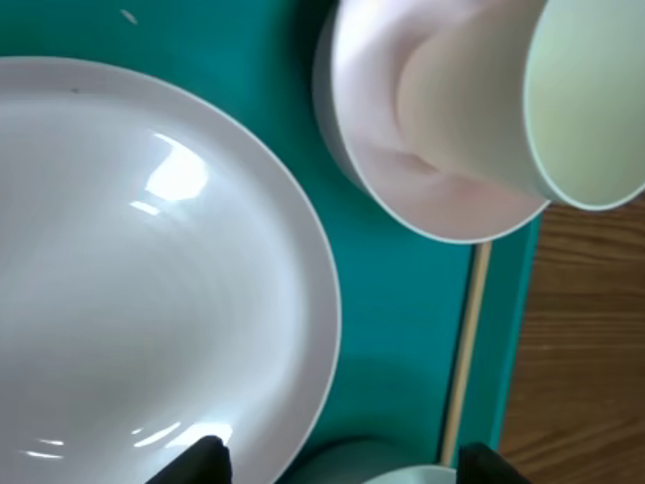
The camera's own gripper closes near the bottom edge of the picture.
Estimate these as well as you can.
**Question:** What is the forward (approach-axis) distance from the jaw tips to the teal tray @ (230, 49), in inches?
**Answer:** 5.4

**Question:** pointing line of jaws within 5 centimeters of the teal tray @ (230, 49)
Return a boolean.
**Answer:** False

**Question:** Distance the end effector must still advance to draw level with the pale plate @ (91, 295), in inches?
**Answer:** 3.5

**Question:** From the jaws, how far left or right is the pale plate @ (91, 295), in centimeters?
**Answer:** left by 9.0

